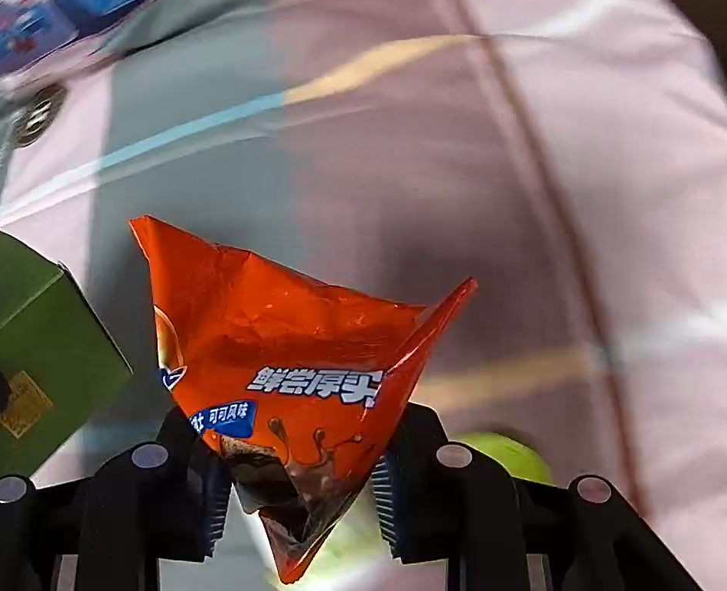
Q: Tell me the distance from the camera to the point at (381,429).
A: 0.089 m.
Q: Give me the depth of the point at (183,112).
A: 0.309 m.
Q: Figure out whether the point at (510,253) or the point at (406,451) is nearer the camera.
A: The point at (406,451).
